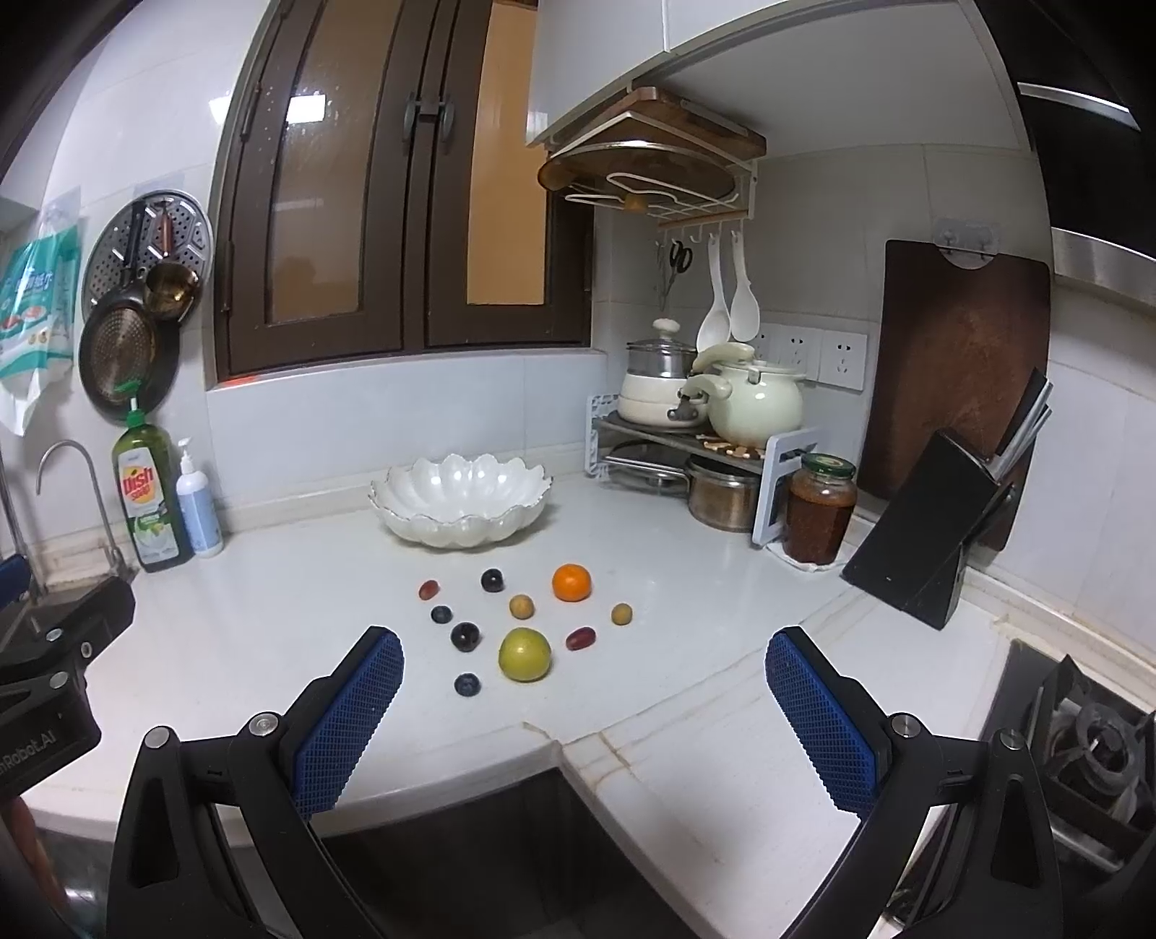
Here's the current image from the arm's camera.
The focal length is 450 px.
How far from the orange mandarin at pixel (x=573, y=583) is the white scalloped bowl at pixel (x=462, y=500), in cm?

Roughly 33.6 centimetres in a straight line.

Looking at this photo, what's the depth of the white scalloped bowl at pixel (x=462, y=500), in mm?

Maybe 745 millimetres.

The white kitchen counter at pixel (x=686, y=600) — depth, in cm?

Around 50.2 centimetres.

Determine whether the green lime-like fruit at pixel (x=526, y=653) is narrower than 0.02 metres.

No.

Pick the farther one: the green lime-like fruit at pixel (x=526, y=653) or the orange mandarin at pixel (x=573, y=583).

The orange mandarin is more distant.

